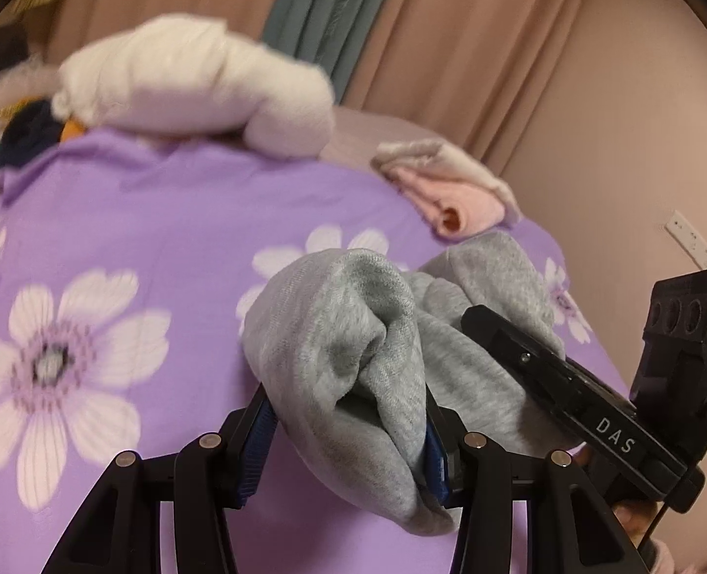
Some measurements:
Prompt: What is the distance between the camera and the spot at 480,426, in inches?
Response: 4.9in

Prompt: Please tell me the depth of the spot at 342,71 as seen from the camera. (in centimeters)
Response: 94.1cm

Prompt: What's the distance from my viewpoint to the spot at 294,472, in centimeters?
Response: 18.5cm

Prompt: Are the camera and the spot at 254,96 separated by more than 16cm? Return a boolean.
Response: true

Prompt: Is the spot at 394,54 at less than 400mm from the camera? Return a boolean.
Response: false

